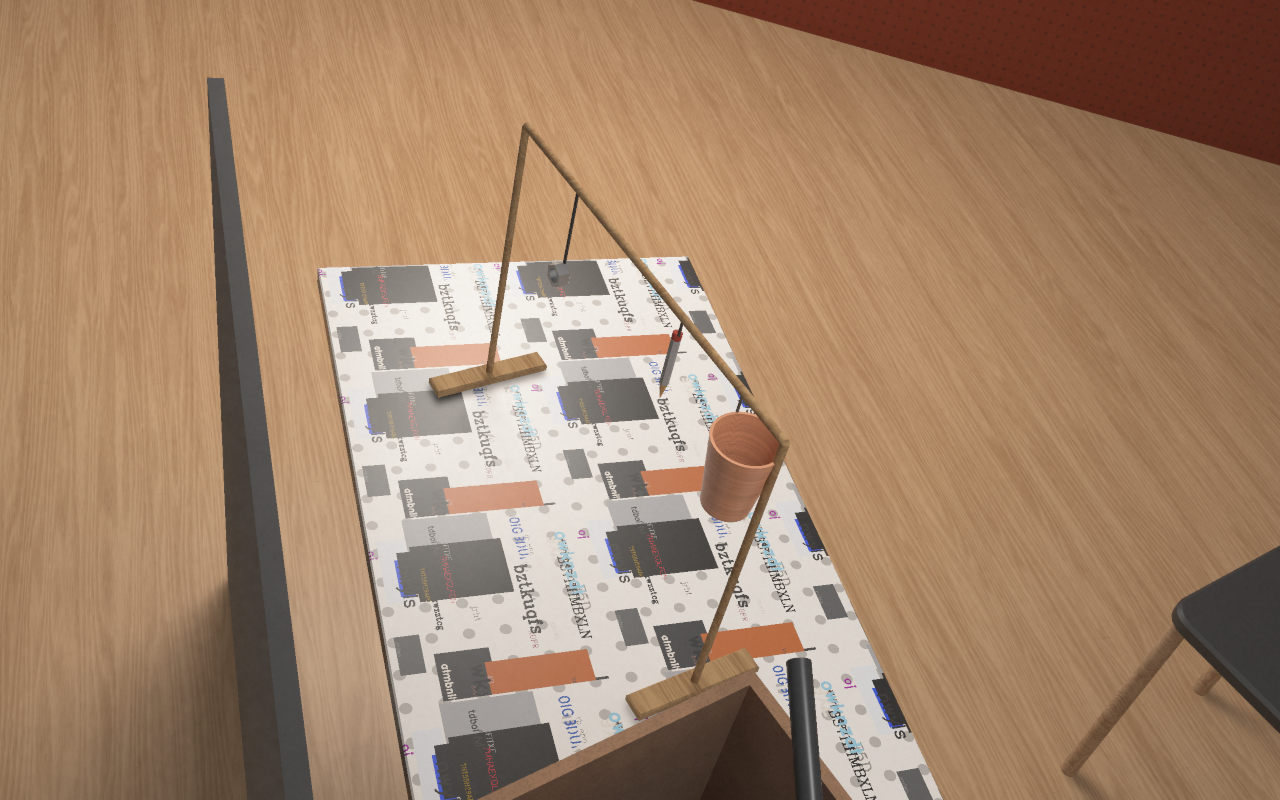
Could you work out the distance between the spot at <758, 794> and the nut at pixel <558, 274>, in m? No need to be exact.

0.6

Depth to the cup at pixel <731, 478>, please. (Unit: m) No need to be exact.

1.2

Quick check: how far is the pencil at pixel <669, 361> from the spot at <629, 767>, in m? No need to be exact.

0.4

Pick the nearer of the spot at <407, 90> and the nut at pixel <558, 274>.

nut at pixel <558, 274>

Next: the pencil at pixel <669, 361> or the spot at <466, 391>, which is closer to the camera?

pencil at pixel <669, 361>

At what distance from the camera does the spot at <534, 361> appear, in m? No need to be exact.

1.8

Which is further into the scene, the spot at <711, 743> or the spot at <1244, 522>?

spot at <1244, 522>

